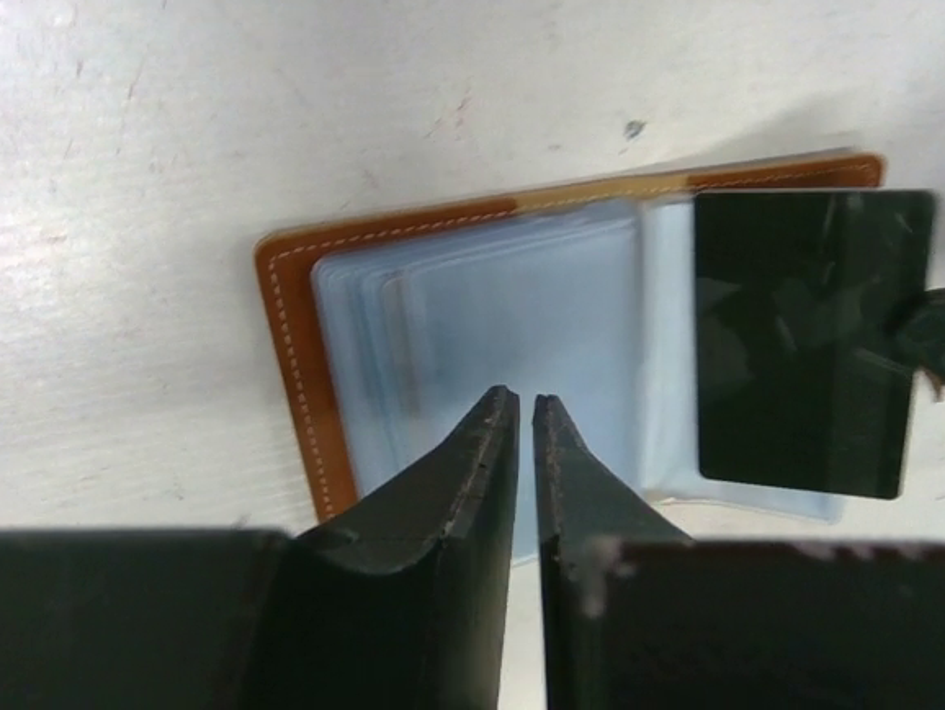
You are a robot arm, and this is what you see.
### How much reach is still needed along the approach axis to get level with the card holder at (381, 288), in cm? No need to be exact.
2

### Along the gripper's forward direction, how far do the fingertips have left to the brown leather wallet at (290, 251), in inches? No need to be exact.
1

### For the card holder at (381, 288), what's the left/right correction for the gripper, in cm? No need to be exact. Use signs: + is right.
-3

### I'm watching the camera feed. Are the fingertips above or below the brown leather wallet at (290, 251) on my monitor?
below

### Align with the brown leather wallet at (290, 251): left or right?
left

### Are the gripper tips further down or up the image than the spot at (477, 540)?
up

